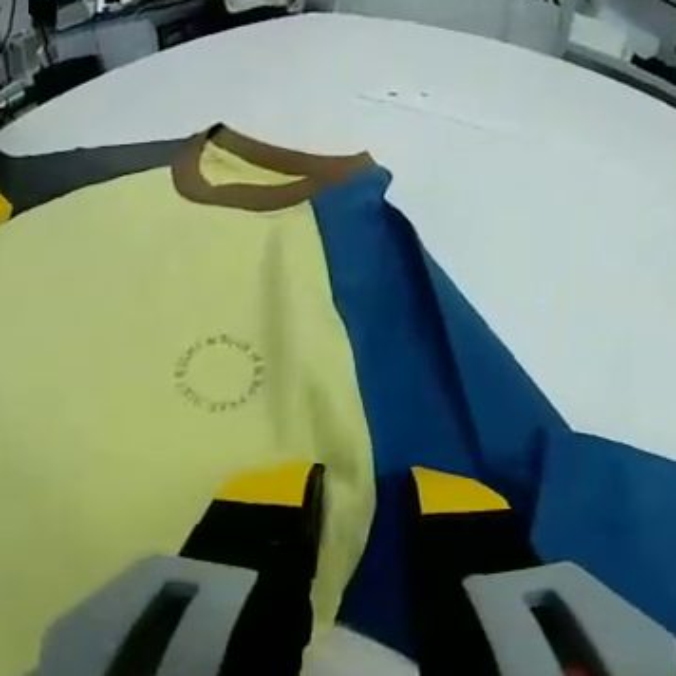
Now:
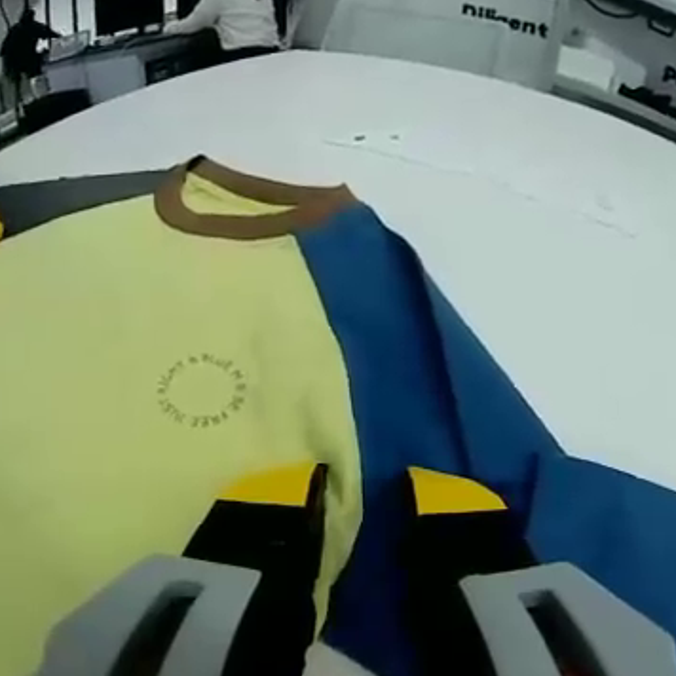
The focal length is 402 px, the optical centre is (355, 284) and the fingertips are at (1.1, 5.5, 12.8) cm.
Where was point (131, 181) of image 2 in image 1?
[149, 151]
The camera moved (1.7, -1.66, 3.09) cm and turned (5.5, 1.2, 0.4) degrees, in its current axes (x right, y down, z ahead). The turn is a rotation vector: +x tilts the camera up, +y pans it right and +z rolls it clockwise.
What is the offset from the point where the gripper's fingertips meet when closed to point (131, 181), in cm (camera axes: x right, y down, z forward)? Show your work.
Same point in image 1: (149, 151)
Lens distortion: too large to triangulate
Estimated depth: about 26.8 cm
Right of the camera: about -17.3 cm
Down from the camera: about -8.0 cm
From the fingertips = (right, down, depth) - fingertips = (-17.3, -8.0, 26.8) - (1.1, 5.5, 12.8) = (-18.4, -13.5, 14.0) cm
Would closing now pinch that exact spot? no
